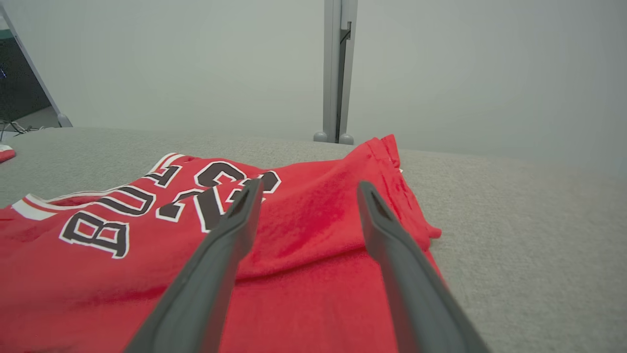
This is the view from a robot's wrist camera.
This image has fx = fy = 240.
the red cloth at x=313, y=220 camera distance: 19.2 cm
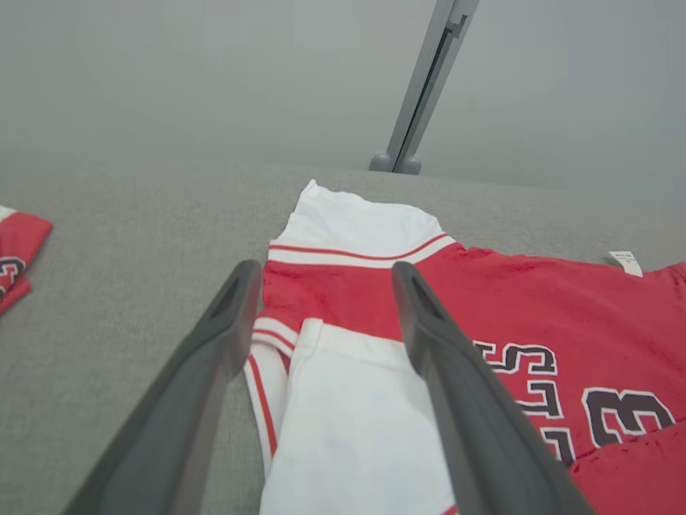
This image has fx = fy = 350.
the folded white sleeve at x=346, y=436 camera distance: 18.8 cm
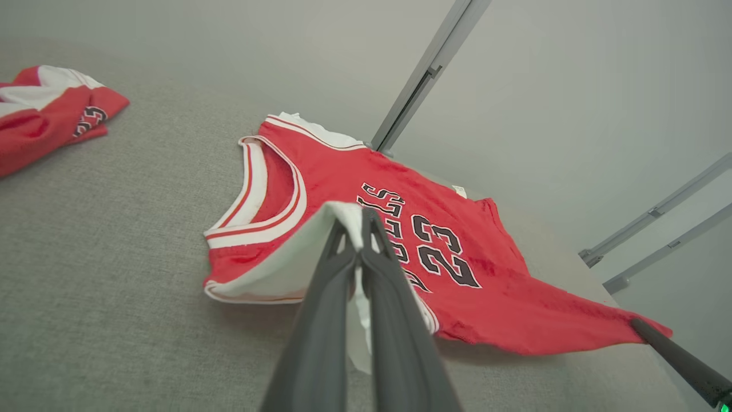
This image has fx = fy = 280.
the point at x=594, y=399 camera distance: 31.0 cm
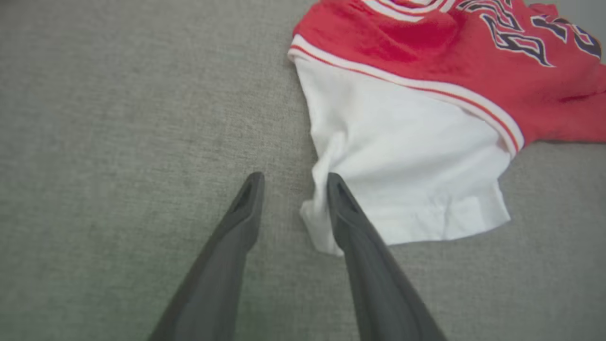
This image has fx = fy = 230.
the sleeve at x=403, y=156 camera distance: 11.9 cm
